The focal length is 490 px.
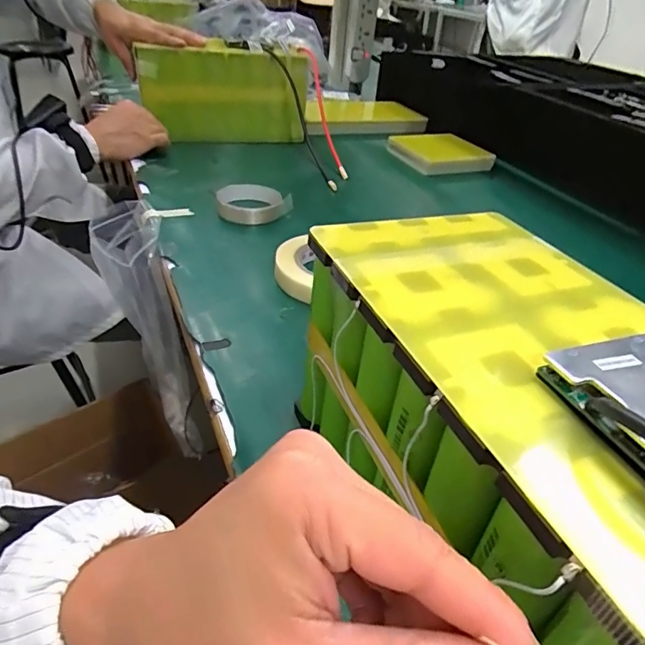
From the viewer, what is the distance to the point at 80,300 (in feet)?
2.62

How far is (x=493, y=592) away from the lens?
0.14 m

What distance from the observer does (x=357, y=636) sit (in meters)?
0.13

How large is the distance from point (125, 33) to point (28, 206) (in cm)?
33.6

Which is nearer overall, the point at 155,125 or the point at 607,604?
the point at 607,604

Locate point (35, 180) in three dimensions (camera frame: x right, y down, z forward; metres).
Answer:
(-0.377, -0.186, 0.649)

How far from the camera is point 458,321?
22.3 centimetres

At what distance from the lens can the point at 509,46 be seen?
65.48 inches

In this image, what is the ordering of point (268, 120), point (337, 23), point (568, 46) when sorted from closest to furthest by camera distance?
point (268, 120), point (337, 23), point (568, 46)

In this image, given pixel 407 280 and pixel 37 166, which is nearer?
pixel 407 280

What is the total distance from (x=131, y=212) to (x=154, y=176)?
0.254 ft

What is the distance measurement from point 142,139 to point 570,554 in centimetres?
76.8

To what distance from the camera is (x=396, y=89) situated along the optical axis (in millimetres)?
1178

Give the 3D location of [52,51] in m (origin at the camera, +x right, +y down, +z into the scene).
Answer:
(-1.036, -1.039, 1.896)

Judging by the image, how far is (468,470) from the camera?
186 mm

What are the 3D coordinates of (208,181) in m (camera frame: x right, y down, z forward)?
(-0.161, -0.198, 0.698)

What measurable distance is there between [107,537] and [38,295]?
68.6 centimetres

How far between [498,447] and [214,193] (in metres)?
0.58

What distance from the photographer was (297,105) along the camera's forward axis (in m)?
0.89

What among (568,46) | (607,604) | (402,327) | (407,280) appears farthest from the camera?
(568,46)

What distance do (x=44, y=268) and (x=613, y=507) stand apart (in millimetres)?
820

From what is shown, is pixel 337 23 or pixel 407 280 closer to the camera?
pixel 407 280

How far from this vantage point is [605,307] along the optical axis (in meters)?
0.24
